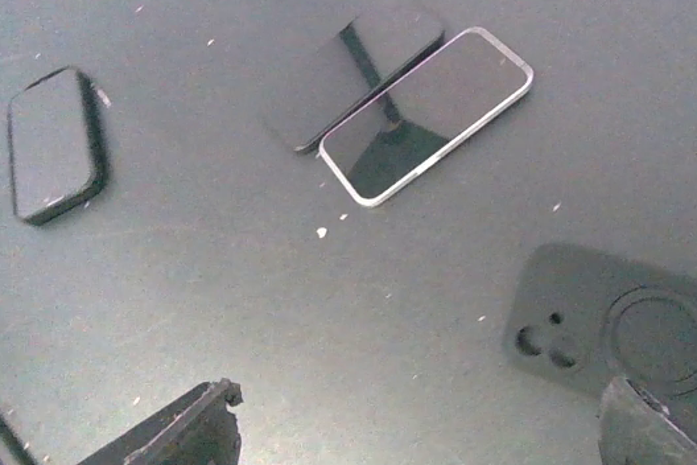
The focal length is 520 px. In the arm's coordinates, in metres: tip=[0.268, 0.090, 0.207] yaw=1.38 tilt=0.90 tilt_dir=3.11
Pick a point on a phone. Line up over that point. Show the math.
Phone: at (475, 77)
Where the gripper would land: (491, 446)
Error right in the picture ≈ 0.007 m (as if seen from straight overhead; perspective puts the point's pixel left of the landing spot)
Error up in the picture ≈ 0.239 m
Picture right, in the arm's axes = (cos(yaw), sin(yaw)) = (cos(1.38), sin(1.38)) = (0.190, 0.982)
Picture up, in the arm's axes = (-sin(yaw), cos(yaw)) = (-0.982, 0.190)
Move = error right · picture right + error up · picture up = 0.007 · (0.190, 0.982) + 0.239 · (-0.982, 0.190) = (-0.233, 0.052) m
Goal = tip + move = (0.268, 0.090) + (-0.233, 0.052) = (0.035, 0.142) m
Distance to move = √((-0.233)² + 0.052²) = 0.239 m
Already lined up (within 0.02 m)? 0.239 ≥ 0.02, so no
